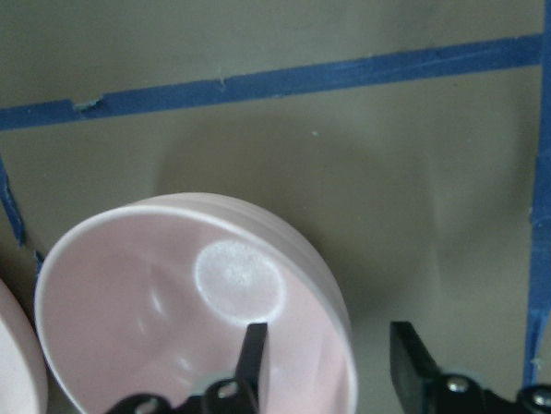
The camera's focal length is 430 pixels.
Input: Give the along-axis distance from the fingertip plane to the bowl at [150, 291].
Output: 1.3 inches from the fingertips.
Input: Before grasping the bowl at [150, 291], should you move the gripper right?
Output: No.
